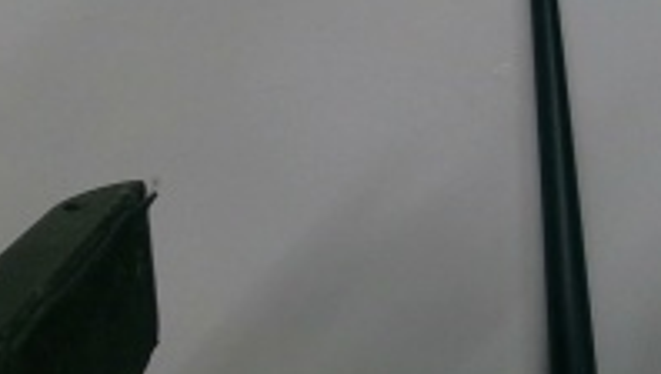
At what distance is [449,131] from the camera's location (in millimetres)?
144

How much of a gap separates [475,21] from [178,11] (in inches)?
2.50

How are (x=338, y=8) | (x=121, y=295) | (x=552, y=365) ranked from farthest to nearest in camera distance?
1. (x=338, y=8)
2. (x=552, y=365)
3. (x=121, y=295)

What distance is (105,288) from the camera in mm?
82

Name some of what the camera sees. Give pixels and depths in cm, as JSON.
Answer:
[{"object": "stick", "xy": [565, 282], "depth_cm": 13.2}]

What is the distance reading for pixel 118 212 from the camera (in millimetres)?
89

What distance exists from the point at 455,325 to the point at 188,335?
51 mm

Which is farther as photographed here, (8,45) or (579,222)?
(8,45)

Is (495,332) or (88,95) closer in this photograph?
(495,332)

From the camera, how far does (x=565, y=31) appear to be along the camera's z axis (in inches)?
5.74

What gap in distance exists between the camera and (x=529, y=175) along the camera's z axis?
0.140m

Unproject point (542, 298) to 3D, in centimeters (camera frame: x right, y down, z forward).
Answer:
(4.0, 2.1, 13.4)

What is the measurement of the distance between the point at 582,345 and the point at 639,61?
0.058m

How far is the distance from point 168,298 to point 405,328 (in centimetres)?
4.6

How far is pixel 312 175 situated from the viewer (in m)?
0.145

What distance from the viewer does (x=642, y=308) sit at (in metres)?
0.132

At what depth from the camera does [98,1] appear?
159 mm

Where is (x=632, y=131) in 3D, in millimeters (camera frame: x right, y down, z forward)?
(59, -11, 140)
